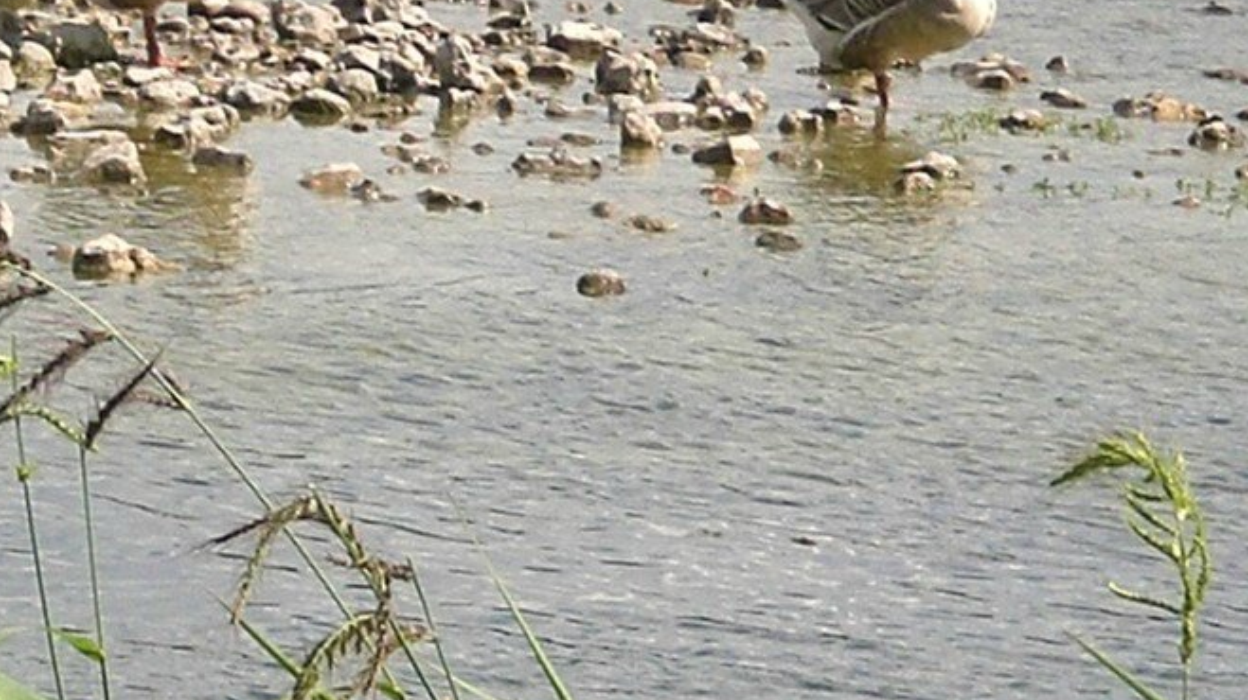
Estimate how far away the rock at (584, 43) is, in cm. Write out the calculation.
Edge pixels: (546, 31), (618, 46)
Physical size ≈ 24.1 cm
Size in the image = √((618 − 546)² + (46 − 31)²) = 74 px
Focal length ≈ 6570 px
Distance from the camera = focal length × physical size / size in the image = 6570 × 24.1 / 74 = 2139.7 cm
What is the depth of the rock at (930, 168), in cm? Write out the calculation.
Edge pixels: (901, 165), (960, 173)
Physical size ≈ 17.0 cm
Size in the image = √((960 − 901)² + (173 − 165)²) = 60 px
Distance from the camera = focal length × physical size / size in the image = 6570 × 17.0 / 60 = 1861.5 cm
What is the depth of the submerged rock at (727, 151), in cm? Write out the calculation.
Edge pixels: (691, 155), (762, 150)
Physical size ≈ 20.6 cm
Size in the image = √((762 − 691)² + (155 − 150)²) = 71 px
Distance from the camera = focal length × physical size / size in the image = 6570 × 20.6 / 71 = 1906.2 cm
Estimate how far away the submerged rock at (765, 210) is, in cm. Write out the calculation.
Edge pixels: (738, 216), (794, 218)
Physical size ≈ 14.9 cm
Size in the image = √((794 − 738)² + (218 − 216)²) = 56 px
Distance from the camera = focal length × physical size / size in the image = 6570 × 14.9 / 56 = 1748.1 cm
